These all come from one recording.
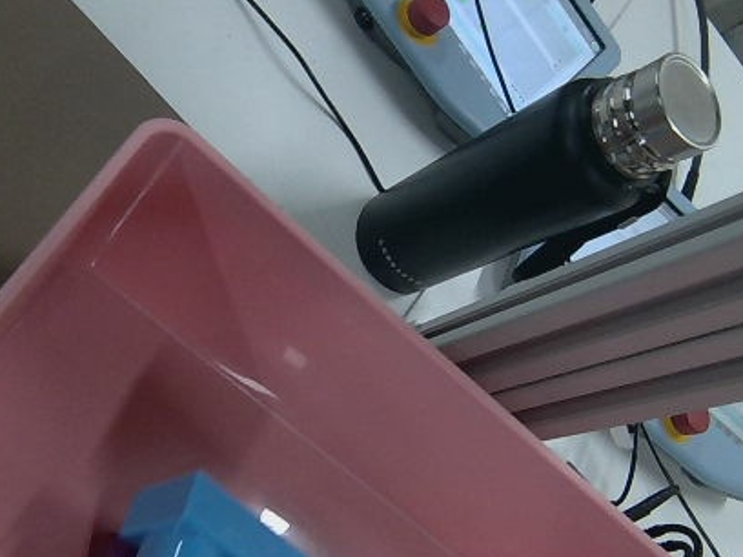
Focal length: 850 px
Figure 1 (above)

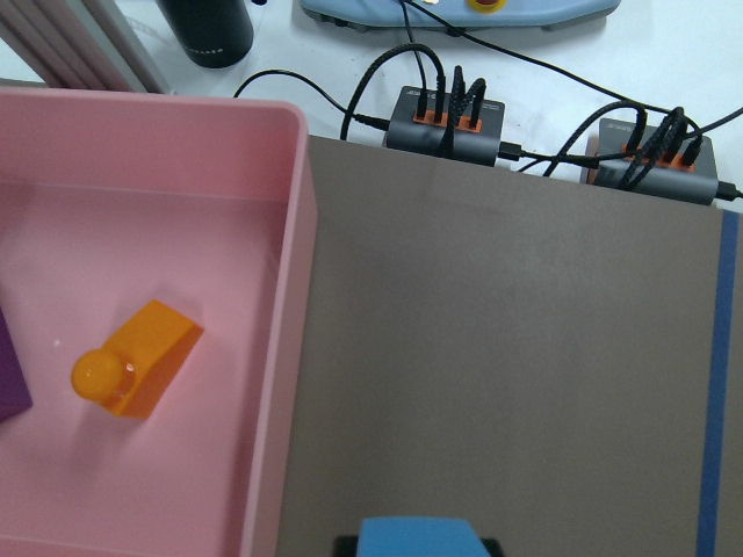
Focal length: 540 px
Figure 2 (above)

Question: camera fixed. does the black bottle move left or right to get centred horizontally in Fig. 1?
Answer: Left

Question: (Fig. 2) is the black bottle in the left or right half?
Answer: Left

